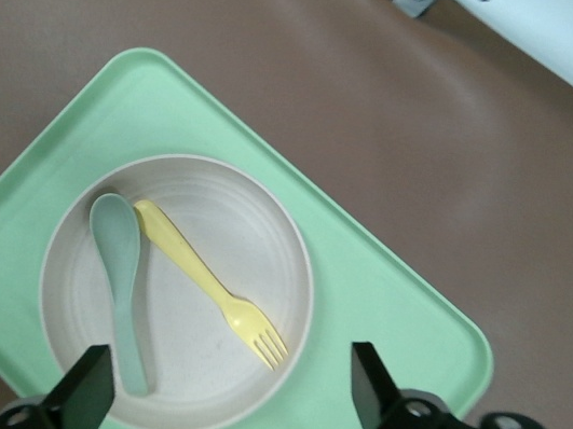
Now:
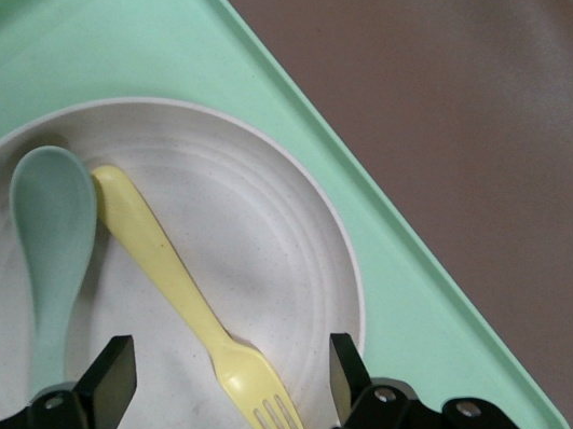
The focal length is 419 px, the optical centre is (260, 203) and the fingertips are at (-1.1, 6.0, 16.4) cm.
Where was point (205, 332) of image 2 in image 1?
[215, 294]
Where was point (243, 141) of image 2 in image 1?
[223, 172]
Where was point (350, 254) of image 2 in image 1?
[298, 237]
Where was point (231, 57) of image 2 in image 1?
[210, 120]
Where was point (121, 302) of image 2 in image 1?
[162, 281]
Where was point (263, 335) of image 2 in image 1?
[254, 292]
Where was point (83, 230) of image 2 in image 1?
[133, 241]
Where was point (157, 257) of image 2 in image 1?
[179, 251]
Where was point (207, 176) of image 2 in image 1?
[204, 196]
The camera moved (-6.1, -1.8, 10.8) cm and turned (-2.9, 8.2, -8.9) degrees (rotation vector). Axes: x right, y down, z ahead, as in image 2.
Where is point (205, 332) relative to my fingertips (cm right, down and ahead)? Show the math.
Match in image 1: (215, 294)
Lens distortion: small
Corrected for the turn = (215, 294) rotated by (2.9, -8.2, 8.9) degrees = (142, 261)
Disparity in y = 261 - 332 = -71 px
Pixels from centre = 261 - 203 = 58 px
Depth = (focal length * move down - pixels from centre * move ahead) / disparity = (419 * (-1.8) - 58 * 10.8) / (-71) = (-754.2 - 626.4) / (-71) = -1380.6 / (-71) = 19.4 cm
Right of the camera = (x - centre x) * depth / focal length = (205 - 260) * 19.4 / 419 = -2.5 cm
Down from the camera = (y - centre y) * depth / focal length = (332 - 203) * 19.4 / 419 = 6.0 cm
Offset = (right, down, depth) - fingertips = (-2.5, 6.0, 19.4) - (-1.1, 6.0, 16.4) = (-1.4, 0.0, 3.0) cm
Between the fingers? no
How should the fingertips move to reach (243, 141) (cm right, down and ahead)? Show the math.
Match in image 1: (223, 172)
Lens distortion: small
Corrected for the turn = (223, 172) rotated by (2.9, -8.2, 8.9) degrees = (168, 139)
Disparity in x = 168 - 243 = -75 px
Pixels from centre = 168 - 260 = -92 px
Depth = (focal length * move right - pixels from centre * move ahead) / disparity = (419 * (-6.1) - (-92) * 10.8) / (-75) = (-2555.9 - (-993.6)) / (-75) = -1562.3 / (-75) = 20.8 cm
Right of the camera = (x - centre x) * depth / focal length = (243 - 260) * 20.8 / 419 = -0.8 cm
Down from the camera = (y - centre y) * depth / focal length = (141 - 203) * 20.8 / 419 = -3.1 cm
Offset = (right, down, depth) - fingertips = (-0.8, -3.1, 20.8) - (-1.1, 6.0, 16.4) = (0.3, -9.1, 4.4) cm
Between the fingers? no
